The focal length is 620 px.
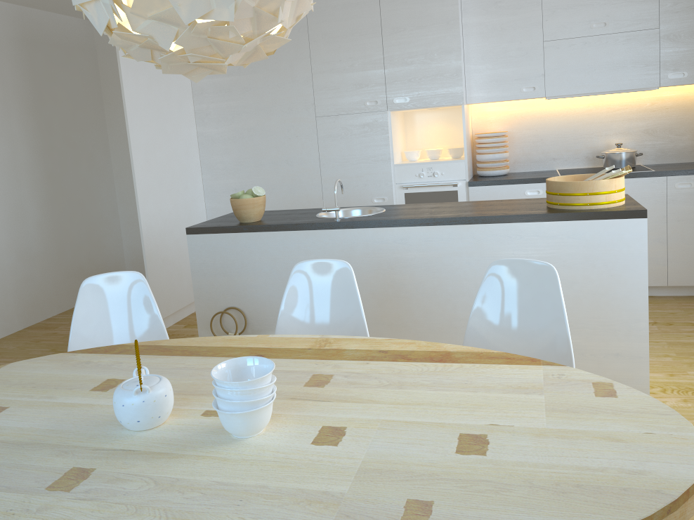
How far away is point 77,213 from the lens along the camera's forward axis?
5.88 m

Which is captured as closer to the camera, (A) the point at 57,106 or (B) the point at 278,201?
(B) the point at 278,201

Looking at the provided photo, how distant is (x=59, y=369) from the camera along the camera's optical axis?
2067 mm

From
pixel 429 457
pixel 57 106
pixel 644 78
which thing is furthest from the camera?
pixel 57 106

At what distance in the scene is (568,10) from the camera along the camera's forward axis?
452cm

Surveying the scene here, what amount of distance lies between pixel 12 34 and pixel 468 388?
17.0 feet

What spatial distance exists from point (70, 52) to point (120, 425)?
5.20 m

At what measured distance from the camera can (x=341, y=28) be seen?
15.8ft

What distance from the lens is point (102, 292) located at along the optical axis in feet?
8.82

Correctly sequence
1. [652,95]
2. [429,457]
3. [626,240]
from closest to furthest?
[429,457] < [626,240] < [652,95]

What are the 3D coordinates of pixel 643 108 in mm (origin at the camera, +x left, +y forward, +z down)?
(-2365, 4879, -1208)

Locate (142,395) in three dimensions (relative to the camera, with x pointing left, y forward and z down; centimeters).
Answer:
(50, 155, 33)

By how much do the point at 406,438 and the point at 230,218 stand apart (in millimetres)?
2581

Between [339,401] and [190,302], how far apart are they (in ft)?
12.5

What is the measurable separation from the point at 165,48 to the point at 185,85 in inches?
160

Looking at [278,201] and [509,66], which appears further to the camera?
[278,201]

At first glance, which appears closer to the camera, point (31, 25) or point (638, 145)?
point (638, 145)

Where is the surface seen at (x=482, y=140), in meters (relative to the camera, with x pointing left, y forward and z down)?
(-1.10, 5.02, -0.98)

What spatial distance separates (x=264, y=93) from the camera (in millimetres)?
5106

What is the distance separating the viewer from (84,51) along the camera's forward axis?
19.5 ft

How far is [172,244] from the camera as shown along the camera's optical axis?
196 inches

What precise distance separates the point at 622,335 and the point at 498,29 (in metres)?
2.72

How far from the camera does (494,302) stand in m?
2.36
